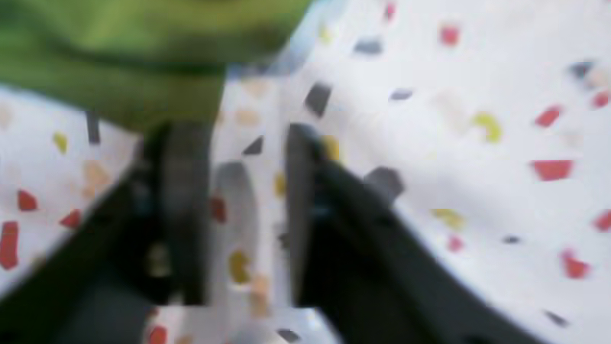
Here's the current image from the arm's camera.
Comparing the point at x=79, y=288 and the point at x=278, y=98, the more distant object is the point at x=278, y=98.
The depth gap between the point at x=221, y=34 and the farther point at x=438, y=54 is 2.5 cm.
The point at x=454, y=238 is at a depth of 16.2 cm.
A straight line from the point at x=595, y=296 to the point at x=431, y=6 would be 12.0 cm long.
